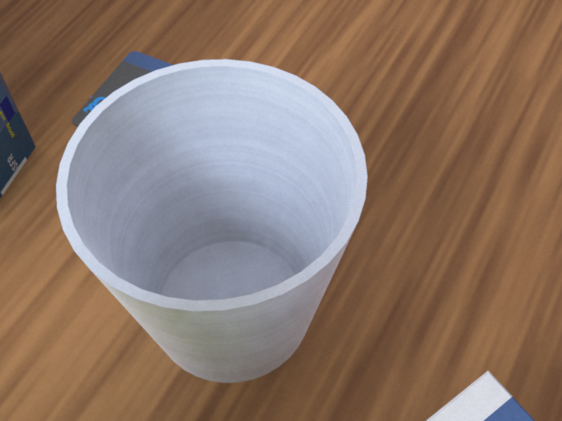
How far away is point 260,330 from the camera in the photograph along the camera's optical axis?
0.20m

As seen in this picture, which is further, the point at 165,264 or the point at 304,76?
the point at 304,76

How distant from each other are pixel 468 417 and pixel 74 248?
0.388 feet

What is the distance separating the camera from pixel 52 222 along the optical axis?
30.0cm

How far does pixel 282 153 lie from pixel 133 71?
13.6cm

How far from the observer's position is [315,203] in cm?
24.3

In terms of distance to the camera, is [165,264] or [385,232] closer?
[165,264]

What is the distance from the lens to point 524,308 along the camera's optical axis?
0.28 metres

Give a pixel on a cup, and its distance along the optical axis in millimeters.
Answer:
(215, 208), 273 millimeters

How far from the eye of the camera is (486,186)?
1.015ft

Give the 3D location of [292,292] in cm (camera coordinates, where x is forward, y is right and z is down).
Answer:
(18.4, 0.3, 2.2)

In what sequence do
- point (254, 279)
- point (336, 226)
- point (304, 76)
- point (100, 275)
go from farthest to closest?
point (304, 76) > point (254, 279) > point (336, 226) > point (100, 275)

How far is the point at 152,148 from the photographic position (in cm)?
23.8

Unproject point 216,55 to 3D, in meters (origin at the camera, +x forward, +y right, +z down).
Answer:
(0.354, -0.033, -0.079)

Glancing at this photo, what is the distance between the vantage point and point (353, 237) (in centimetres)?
29.5

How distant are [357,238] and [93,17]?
19.0 cm

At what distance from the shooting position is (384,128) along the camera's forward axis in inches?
12.91
